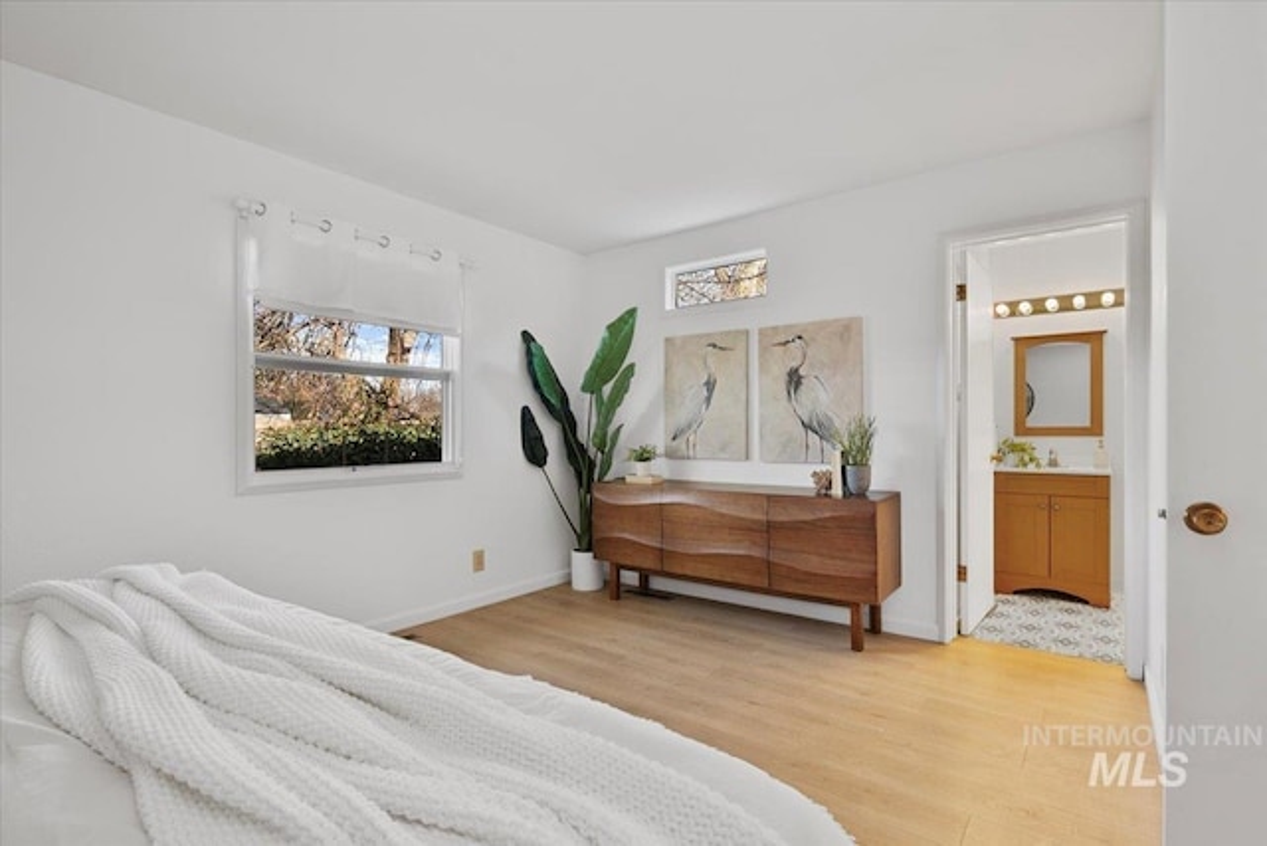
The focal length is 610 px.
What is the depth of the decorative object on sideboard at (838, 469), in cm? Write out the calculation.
Endpoints: (837, 446), (838, 498)
True span ≈ 27.3 cm
Span in pixels = √((838 - 837)² + (498 - 446)²) = 52 px
Distance from the camera = focal length × true span / span in pixels = 610 × 27.3 / 52 = 320.2 cm
